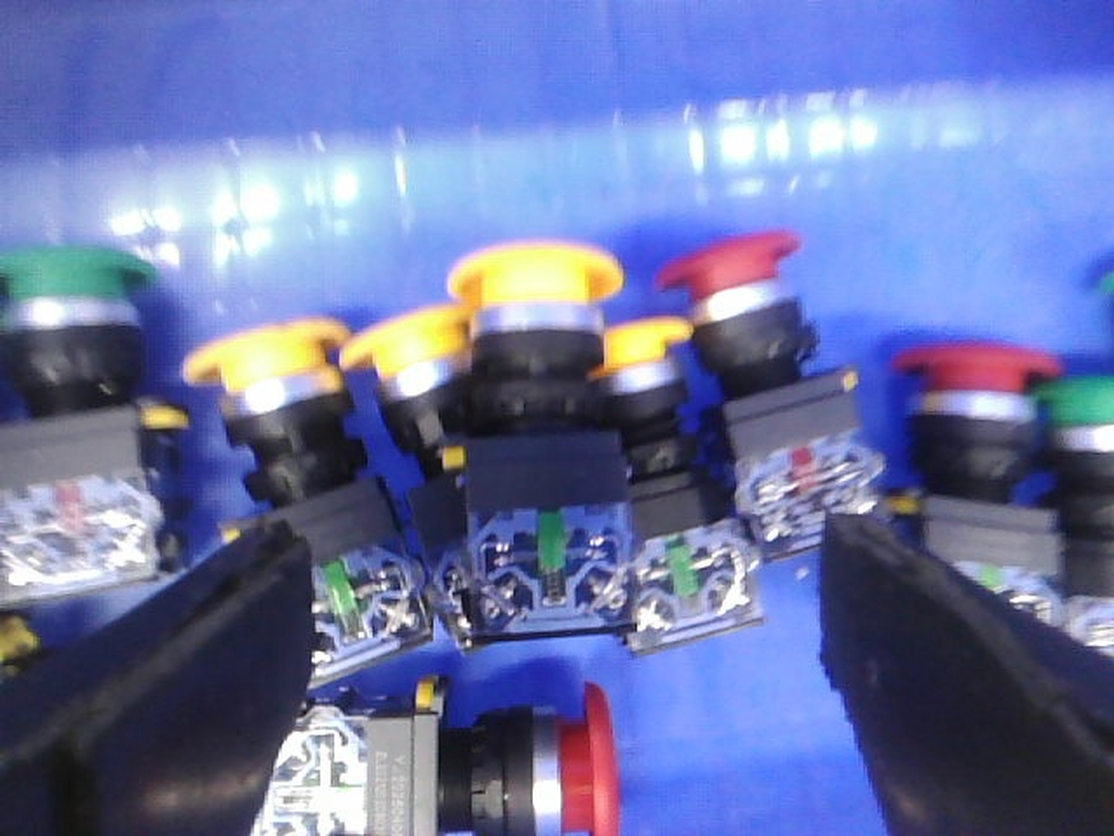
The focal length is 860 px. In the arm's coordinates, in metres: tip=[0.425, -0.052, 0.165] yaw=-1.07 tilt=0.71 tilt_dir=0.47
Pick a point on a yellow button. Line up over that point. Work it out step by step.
Yellow button: pixel (528, 270)
Spot straight below the gripper: (537, 645)
Offset right in the image ≈ -0.005 m
Offset up in the image ≈ 0.074 m
Image right, in the arm's axes = (cos(yaw), sin(yaw)) = (cos(-1.07), sin(-1.07)) = (0.480, -0.877)
Image up, in the arm's axes = (-sin(yaw), cos(yaw)) = (0.877, 0.480)
Move = offset right × image right + offset up × image up = -0.005 × (0.480, -0.877) + 0.074 × (0.877, 0.480) = (0.062, 0.040) m
Target = tip + move = (0.425, -0.052) + (0.062, 0.040) = (0.487, -0.012) m
Length of the move = √(0.062² + 0.040²) = 0.074 m
Lined up already (within 0.02 m)? 0.074 ≥ 0.02, so no
